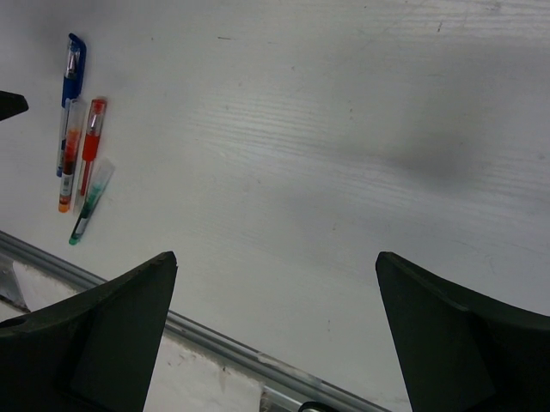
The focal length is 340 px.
Which direction and how far sideways to align the fingertips with the blue pen near (x=73, y=76)? Reply in plain English. 17.0 cm left or so.
How far left or right should I steer the arm to line up with the green pen near (x=104, y=173)? Reply in plain English. Looks like 16.2 cm left.
How much space is there between your fingertips and the red pen near (x=98, y=106)? Reply in plain English. About 23.1 cm straight-line.
From the fingertips, how far forward (along the gripper axis) is the green pen near (x=104, y=173)? Reply in plain English. 15.5 cm ahead.
Along the direction of approach, how far does the blue pen near (x=73, y=76) lie ahead of the tips? Reply in plain English. Close to 19.1 cm.
